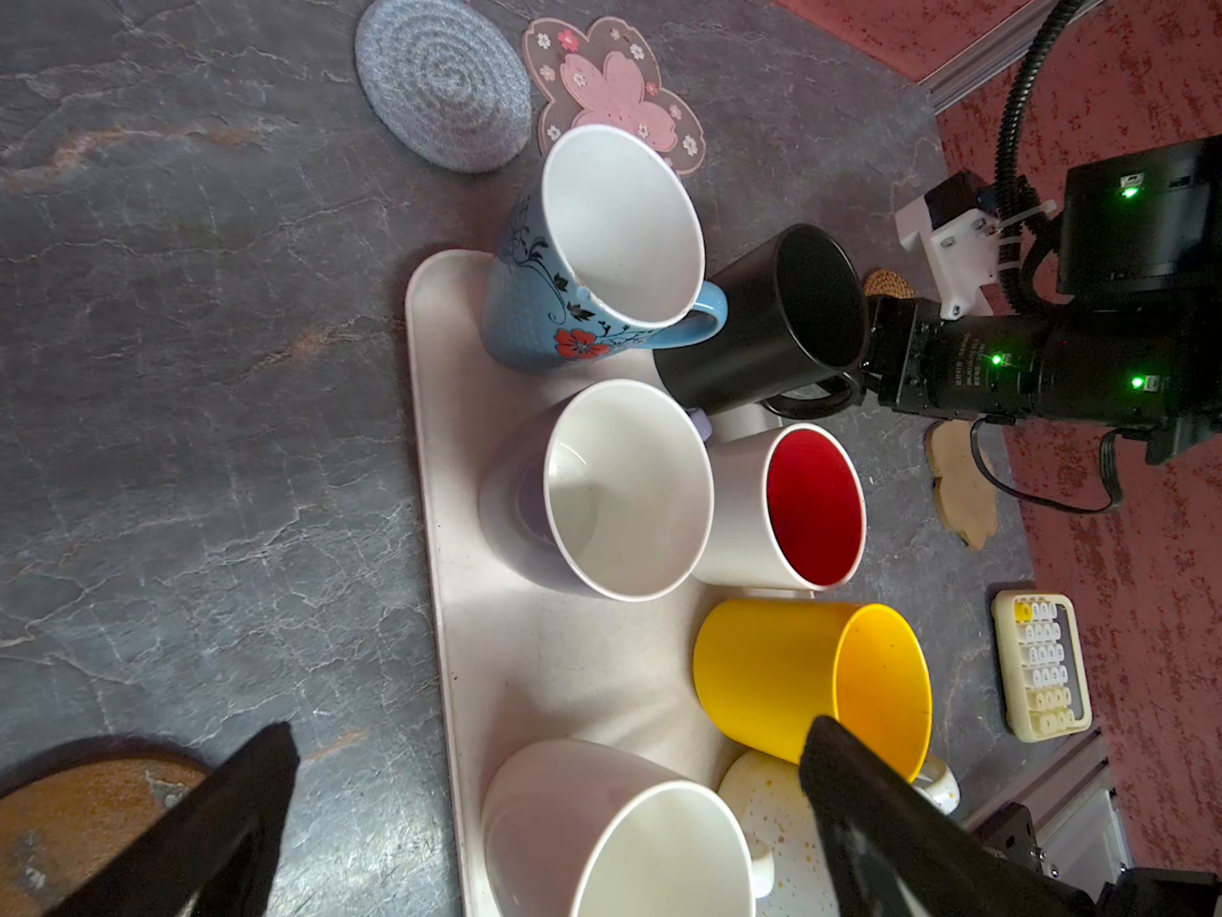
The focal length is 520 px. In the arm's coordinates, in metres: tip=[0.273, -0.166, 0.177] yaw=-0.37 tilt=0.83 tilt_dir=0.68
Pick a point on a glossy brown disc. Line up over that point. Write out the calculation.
Glossy brown disc: at (34, 834)
Going straight down, the gripper lands at: (377, 648)
Gap right in the picture ≈ -0.109 m
Gap up in the picture ≈ -0.049 m
Picture right, in the arm's axes = (cos(yaw), sin(yaw)) = (cos(-0.37), sin(-0.37)) = (0.932, -0.362)
Picture up, in the arm's axes = (-sin(yaw), cos(yaw)) = (0.362, 0.932)
Move = gap right × picture right + gap up × picture up = -0.109 × (0.932, -0.362) + (-0.049) × (0.362, 0.932) = (-0.119, -0.006) m
Target = tip + move = (0.273, -0.166) + (-0.119, -0.006) = (0.154, -0.172) m
Distance to move = √((-0.119)² + (-0.006)²) = 0.119 m
Lined up to begin with (within 0.02 m)? 0.119 ≥ 0.02, so no
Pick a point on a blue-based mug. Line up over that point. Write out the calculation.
Blue-based mug: at (599, 247)
Going straight down, the gripper lands at: (377, 648)
Gap right in the picture ≈ 0.087 m
Gap up in the picture ≈ 0.183 m
Picture right, in the arm's axes = (cos(yaw), sin(yaw)) = (cos(-0.37), sin(-0.37)) = (0.932, -0.362)
Picture up, in the arm's axes = (-sin(yaw), cos(yaw)) = (0.362, 0.932)
Move = gap right × picture right + gap up × picture up = 0.087 × (0.932, -0.362) + 0.183 × (0.362, 0.932) = (0.147, 0.139) m
Target = tip + move = (0.273, -0.166) + (0.147, 0.139) = (0.420, -0.027) m
Distance to move = √(0.147² + 0.139²) = 0.202 m
Lined up to begin with (within 0.02 m)? 0.202 ≥ 0.02, so no
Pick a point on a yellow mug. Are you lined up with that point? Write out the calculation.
Yellow mug: at (790, 674)
Going straight down, the gripper lands at: (377, 648)
Gap right in the picture ≈ 0.184 m
Gap up in the picture ≈ -0.015 m
Picture right, in the arm's axes = (cos(yaw), sin(yaw)) = (cos(-0.37), sin(-0.37)) = (0.932, -0.362)
Picture up, in the arm's axes = (-sin(yaw), cos(yaw)) = (0.362, 0.932)
Move = gap right × picture right + gap up × picture up = 0.184 × (0.932, -0.362) + (-0.015) × (0.362, 0.932) = (0.166, -0.081) m
Target = tip + move = (0.273, -0.166) + (0.166, -0.081) = (0.439, -0.247) m
Distance to move = √(0.166² + (-0.081)²) = 0.185 m
Lined up (within 0.02 m)? 0.185 ≥ 0.02, so no
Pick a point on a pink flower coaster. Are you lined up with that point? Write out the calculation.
Pink flower coaster: at (615, 87)
Going straight down, the gripper lands at: (377, 648)
Gap right in the picture ≈ 0.140 m
Gap up in the picture ≈ 0.350 m
Picture right, in the arm's axes = (cos(yaw), sin(yaw)) = (cos(-0.37), sin(-0.37)) = (0.932, -0.362)
Picture up, in the arm's axes = (-sin(yaw), cos(yaw)) = (0.362, 0.932)
Move = gap right × picture right + gap up × picture up = 0.140 × (0.932, -0.362) + 0.350 × (0.362, 0.932) = (0.257, 0.276) m
Target = tip + move = (0.273, -0.166) + (0.257, 0.276) = (0.530, 0.110) m
Distance to move = √(0.257² + 0.276²) = 0.377 m
Lined up (within 0.02 m)? 0.377 ≥ 0.02, so no
